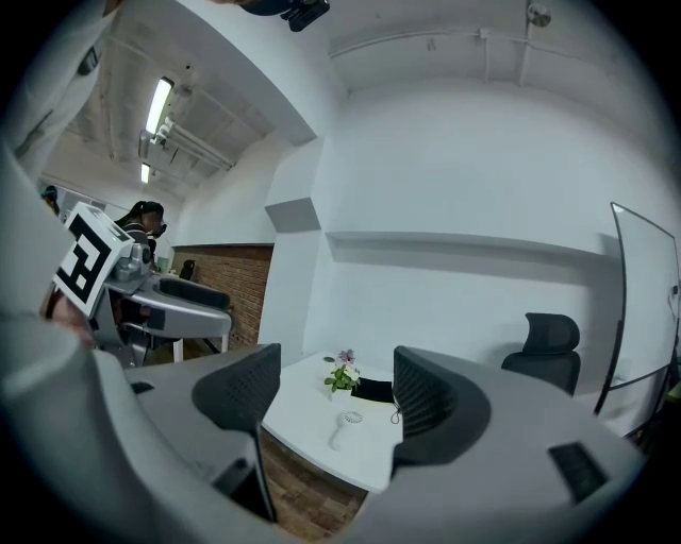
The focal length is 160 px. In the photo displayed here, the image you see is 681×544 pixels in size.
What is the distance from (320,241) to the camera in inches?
37.20

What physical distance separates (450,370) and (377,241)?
951mm

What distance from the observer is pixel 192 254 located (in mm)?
2750

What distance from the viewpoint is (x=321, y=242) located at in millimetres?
951

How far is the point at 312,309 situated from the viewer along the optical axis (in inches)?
35.95

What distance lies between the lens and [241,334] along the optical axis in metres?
1.473

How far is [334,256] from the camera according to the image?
3.523ft

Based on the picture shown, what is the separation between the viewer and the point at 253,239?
1.381 meters

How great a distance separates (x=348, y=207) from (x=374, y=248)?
0.945 ft

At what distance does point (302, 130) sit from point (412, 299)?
128.2 centimetres

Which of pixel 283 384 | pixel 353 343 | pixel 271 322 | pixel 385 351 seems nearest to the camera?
pixel 283 384

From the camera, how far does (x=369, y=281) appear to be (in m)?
0.943

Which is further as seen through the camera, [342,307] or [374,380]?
[342,307]

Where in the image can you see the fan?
(341,426)

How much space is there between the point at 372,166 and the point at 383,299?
0.816 m

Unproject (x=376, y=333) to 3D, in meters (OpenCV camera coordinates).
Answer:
(0.210, 0.379, 0.869)

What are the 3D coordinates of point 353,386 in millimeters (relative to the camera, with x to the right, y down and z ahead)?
(59, 493, 572)

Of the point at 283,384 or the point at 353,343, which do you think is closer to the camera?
the point at 283,384
